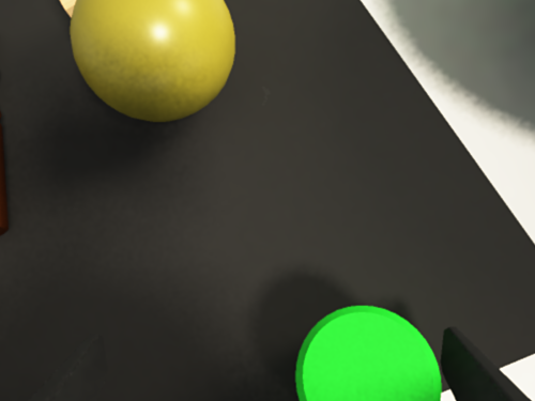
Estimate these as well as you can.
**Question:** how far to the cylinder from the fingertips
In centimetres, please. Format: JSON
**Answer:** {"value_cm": 2.2}

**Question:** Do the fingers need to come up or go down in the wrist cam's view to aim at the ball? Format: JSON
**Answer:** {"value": "up"}

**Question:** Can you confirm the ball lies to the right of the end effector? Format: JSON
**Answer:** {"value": false}

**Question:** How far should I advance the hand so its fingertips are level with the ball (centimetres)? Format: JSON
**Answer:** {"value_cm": 3.3}

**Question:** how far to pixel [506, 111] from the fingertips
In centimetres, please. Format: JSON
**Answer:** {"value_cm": 9.1}

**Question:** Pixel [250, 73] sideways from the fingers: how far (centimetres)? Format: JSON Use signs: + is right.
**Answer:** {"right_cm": -0.7}

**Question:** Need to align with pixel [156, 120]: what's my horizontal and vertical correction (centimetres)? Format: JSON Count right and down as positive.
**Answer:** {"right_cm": -3.3, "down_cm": -4.1}

